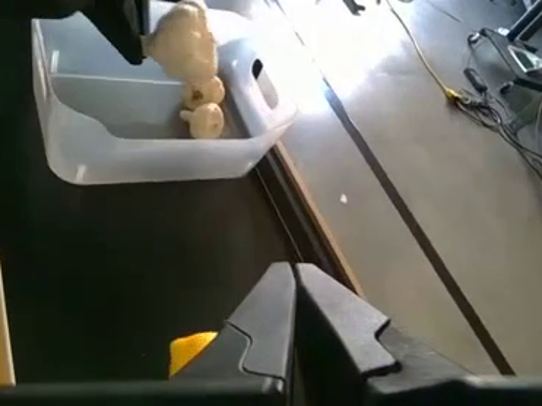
<question>What distance separates the spot at (252,200) from the spot at (135,355)?
A. 0.18 meters
B. 0.27 meters</question>
<answer>A. 0.18 meters</answer>
<question>Looking at this photo, is the spot at (82,348) or the spot at (252,200) farther from where the picture was taken?
A. the spot at (82,348)
B. the spot at (252,200)</question>
<answer>B. the spot at (252,200)</answer>
<question>How far off is the spot at (311,5) from whoever took this picture?
A. 2.77 meters
B. 1.45 meters
C. 0.40 meters
D. 0.76 meters</question>
<answer>A. 2.77 meters</answer>
<question>Estimate the camera's range to the spot at (135,355).
A. 0.43 meters
B. 0.60 meters
C. 0.30 meters
D. 0.85 meters</question>
<answer>C. 0.30 meters</answer>
<question>From where this photo was taken, how far away is the spot at (500,196)?
A. 2.35 meters
B. 1.11 meters</question>
<answer>A. 2.35 meters</answer>
<question>In this picture, how far from the camera is the spot at (322,67)?
A. 2.38 meters
B. 5.03 meters
C. 10.63 meters
D. 22.47 meters</question>
<answer>A. 2.38 meters</answer>
<question>Now find how far the spot at (500,196) is from the spot at (493,250).
A. 0.42 meters
B. 0.68 meters</question>
<answer>A. 0.42 meters</answer>
